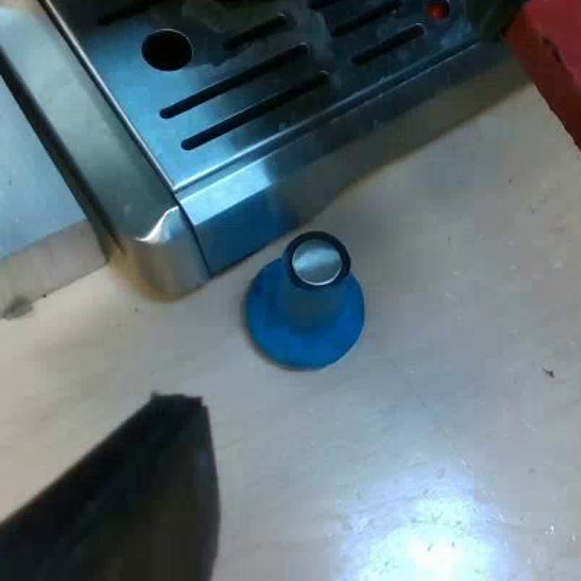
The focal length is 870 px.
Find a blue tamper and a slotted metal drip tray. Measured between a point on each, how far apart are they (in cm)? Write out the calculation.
Blue tamper: pixel (305, 304), depth ≈ 32.6 cm
Slotted metal drip tray: pixel (233, 91), depth ≈ 34.9 cm
Gap in the image plane ≈ 8.9 cm
Depth gap = 34.9 - 32.6 = 2.3 cm
Straight-line distance = sqrt(gap in the image plane^2 + depth gap^2) = sqrt(8.9^2 + 2.3^2) = 9.2 cm
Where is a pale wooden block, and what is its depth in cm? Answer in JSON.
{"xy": [0, 205], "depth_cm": 32.2}
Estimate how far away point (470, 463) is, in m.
0.37
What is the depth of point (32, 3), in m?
0.35
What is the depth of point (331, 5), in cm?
37.2
